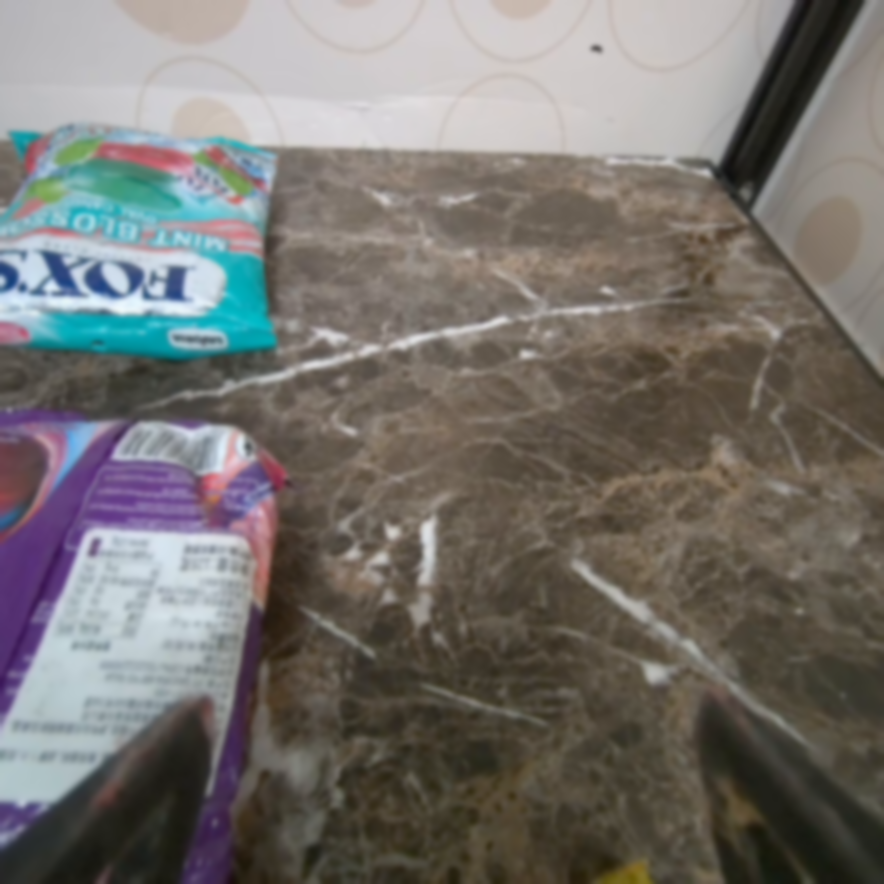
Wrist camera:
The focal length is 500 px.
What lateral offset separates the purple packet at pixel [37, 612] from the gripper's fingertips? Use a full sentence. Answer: The horizontal offset in the image from the tool tip to the purple packet at pixel [37, 612] is 105 mm left.
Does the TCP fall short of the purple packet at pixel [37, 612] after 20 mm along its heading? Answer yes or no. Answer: yes
